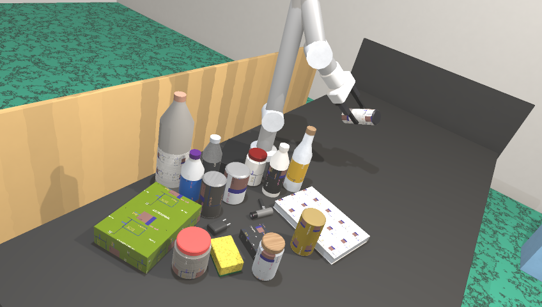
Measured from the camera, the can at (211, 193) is 37.0 inches away.
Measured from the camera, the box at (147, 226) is 33.3 inches away.
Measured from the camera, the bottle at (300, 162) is 44.0 inches away.
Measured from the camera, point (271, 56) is 70.7 inches away.
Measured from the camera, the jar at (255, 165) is 43.4 inches away.
